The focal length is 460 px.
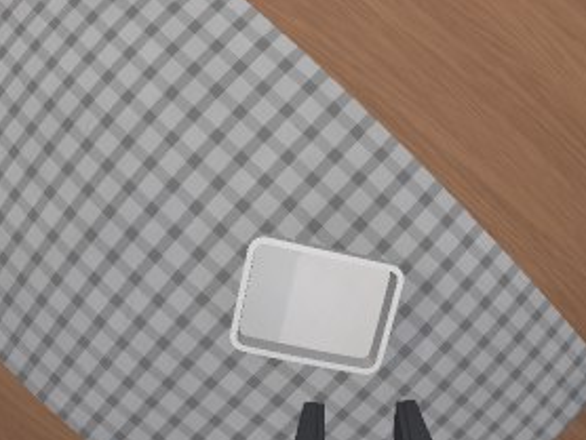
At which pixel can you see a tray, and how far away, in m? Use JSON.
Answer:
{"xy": [315, 304], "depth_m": 0.279}

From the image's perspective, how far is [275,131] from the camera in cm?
27.3

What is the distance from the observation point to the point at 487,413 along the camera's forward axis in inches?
11.50

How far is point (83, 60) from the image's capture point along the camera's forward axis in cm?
26.6

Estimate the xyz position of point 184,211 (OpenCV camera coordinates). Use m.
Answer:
(-0.066, -0.005, 0.275)

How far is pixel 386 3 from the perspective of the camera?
271 millimetres

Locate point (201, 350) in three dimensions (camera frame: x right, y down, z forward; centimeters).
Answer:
(-5.9, 8.2, 28.2)

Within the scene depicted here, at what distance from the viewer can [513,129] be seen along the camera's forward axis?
0.917ft

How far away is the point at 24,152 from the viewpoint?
269 mm

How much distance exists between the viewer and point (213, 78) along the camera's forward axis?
27.0 cm

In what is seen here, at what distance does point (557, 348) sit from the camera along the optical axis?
11.44 inches
